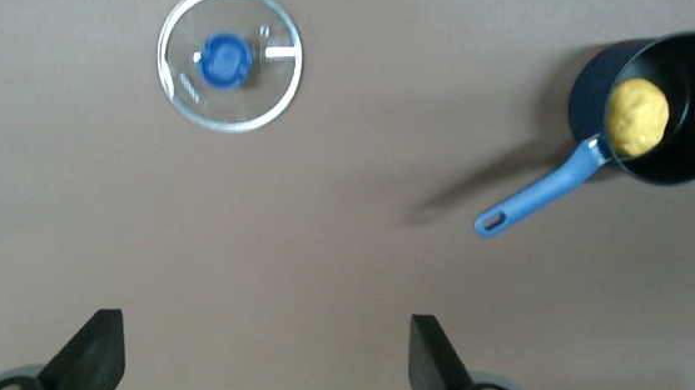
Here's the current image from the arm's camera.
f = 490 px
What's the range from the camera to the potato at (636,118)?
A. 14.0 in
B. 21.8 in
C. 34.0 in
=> B
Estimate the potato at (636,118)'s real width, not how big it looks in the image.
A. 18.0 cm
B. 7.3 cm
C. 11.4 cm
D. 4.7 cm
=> B
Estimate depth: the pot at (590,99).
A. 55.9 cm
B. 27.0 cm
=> A
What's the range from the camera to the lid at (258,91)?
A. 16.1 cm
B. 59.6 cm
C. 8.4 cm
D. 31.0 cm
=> B
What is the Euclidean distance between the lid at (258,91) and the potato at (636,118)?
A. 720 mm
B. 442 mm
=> B
